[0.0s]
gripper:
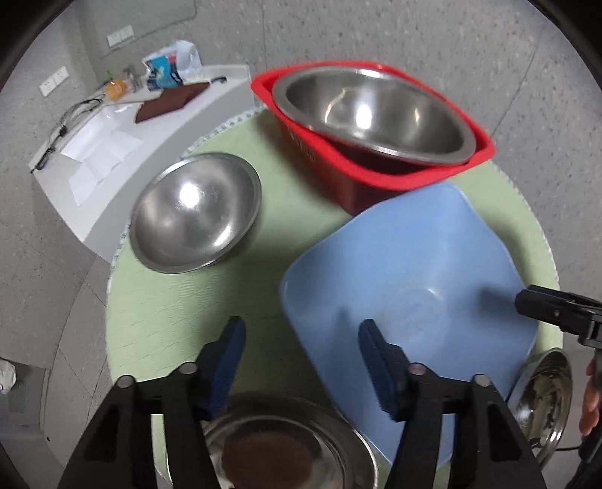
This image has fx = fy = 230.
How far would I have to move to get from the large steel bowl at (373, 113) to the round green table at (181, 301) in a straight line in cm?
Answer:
34.2 cm
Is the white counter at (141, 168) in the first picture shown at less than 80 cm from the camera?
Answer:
Yes
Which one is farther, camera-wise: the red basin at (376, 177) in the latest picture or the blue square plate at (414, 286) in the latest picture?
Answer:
The blue square plate
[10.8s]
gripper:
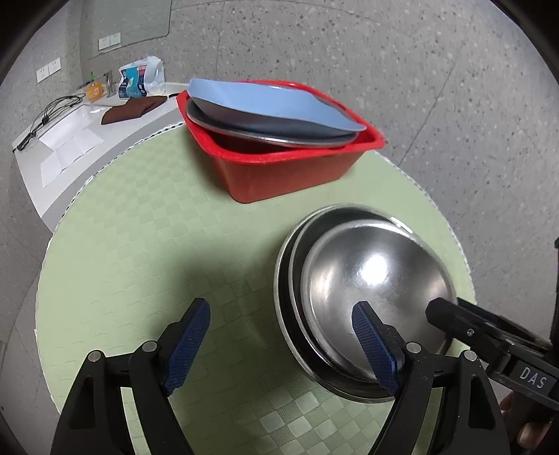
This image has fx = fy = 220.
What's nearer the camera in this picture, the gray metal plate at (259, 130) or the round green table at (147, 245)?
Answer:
The gray metal plate
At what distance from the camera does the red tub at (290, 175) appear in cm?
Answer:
23.5 cm
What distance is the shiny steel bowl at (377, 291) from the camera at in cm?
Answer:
19.0 cm
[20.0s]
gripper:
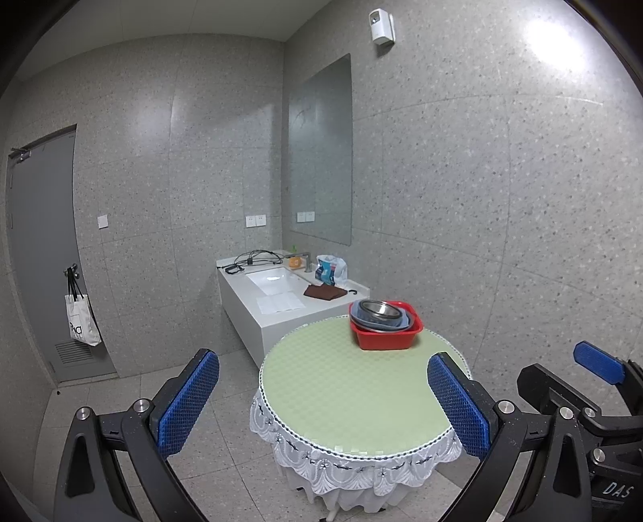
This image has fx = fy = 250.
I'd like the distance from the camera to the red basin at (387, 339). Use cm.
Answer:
69.5 cm
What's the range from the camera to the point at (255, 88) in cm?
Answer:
160.6 cm
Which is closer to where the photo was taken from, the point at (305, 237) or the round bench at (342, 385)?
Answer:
The round bench at (342, 385)
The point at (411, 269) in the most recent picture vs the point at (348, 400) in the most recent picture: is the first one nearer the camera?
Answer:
No
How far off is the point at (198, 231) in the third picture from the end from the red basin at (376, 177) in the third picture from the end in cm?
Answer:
18.6 cm
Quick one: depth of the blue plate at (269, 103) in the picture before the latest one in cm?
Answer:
27.5 cm
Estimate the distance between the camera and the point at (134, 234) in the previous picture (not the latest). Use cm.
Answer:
20.4 cm
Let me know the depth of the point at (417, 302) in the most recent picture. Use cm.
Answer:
103.4 cm
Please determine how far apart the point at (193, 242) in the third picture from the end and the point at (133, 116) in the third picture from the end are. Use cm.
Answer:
83.2 cm
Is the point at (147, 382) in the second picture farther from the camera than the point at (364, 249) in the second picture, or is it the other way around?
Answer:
The point at (364, 249) in the second picture
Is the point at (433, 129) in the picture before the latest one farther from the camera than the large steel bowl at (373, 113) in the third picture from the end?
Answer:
Yes
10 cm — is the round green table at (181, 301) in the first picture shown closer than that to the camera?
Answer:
No
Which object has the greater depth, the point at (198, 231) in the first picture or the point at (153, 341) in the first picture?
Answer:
The point at (198, 231) in the first picture
